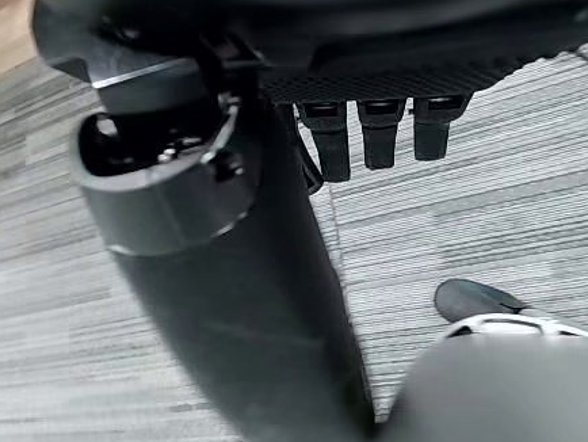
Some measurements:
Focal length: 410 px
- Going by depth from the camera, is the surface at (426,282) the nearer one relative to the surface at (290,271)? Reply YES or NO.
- NO.
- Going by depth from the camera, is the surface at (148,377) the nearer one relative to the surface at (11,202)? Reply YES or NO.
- YES.
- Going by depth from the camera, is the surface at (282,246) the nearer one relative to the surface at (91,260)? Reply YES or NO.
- YES.
